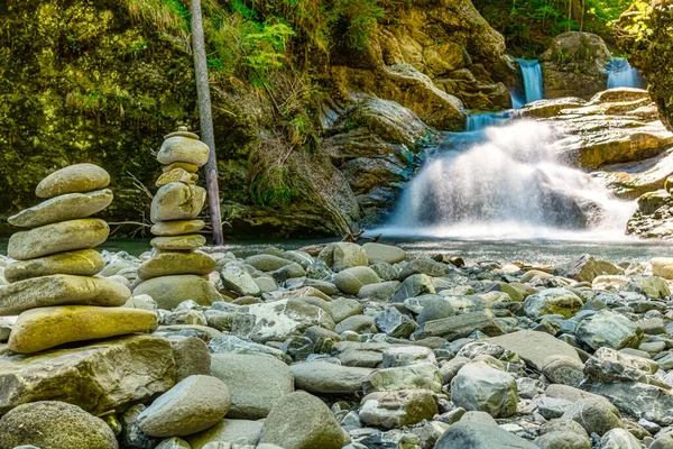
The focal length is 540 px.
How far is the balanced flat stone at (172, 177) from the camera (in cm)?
464.5
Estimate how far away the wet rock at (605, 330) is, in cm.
328.1
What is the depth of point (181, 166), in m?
4.812
